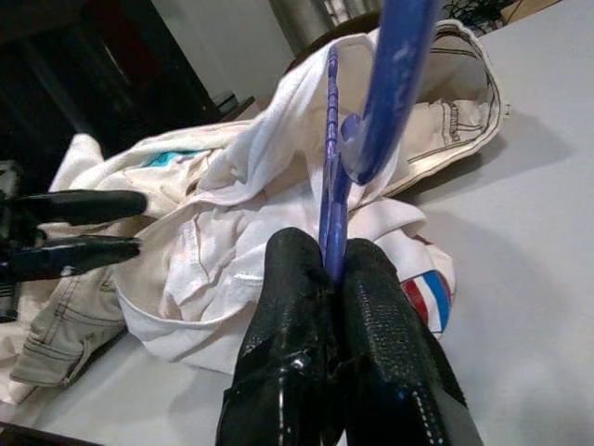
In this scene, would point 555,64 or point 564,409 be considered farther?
point 555,64

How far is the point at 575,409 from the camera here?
153mm

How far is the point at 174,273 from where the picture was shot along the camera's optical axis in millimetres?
251

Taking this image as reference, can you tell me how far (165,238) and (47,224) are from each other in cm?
10.0

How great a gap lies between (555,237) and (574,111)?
0.161 m

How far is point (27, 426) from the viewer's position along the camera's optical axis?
34.3 cm

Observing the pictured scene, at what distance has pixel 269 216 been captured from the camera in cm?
22.9

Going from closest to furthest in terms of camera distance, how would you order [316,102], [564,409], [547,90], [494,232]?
[564,409], [316,102], [494,232], [547,90]

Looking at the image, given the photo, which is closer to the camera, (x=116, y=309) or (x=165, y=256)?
(x=165, y=256)

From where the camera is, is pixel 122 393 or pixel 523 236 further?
pixel 122 393

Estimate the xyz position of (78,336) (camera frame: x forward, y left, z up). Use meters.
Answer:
(0.355, 0.207, -0.111)

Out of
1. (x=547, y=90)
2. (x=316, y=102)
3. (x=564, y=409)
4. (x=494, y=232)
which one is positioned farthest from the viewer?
(x=547, y=90)

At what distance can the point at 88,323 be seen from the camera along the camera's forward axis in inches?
14.08

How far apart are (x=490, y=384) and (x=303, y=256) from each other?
14.9cm

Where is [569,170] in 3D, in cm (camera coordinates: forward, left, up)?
(26.6, -19.4, 3.4)

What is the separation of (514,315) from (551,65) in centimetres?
34.4

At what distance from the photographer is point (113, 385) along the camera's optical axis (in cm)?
32.5

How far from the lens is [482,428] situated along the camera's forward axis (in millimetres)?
163

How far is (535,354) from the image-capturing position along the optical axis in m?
0.177

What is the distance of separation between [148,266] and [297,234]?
0.683 feet

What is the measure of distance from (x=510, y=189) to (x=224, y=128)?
351mm

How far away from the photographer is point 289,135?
210 millimetres

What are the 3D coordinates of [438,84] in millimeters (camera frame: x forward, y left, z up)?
(365, -138, 131)
